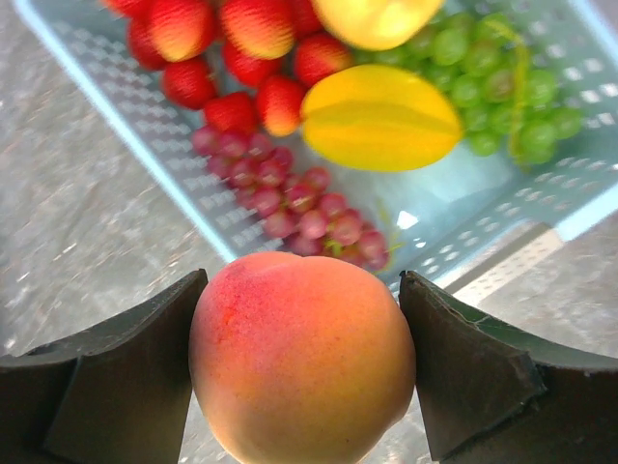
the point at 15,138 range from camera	319 mm
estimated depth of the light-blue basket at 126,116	214 mm
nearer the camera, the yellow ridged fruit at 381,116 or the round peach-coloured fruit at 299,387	the round peach-coloured fruit
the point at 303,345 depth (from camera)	95 mm
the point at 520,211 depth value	215 mm
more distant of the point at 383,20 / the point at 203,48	the point at 203,48
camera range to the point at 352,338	98 mm
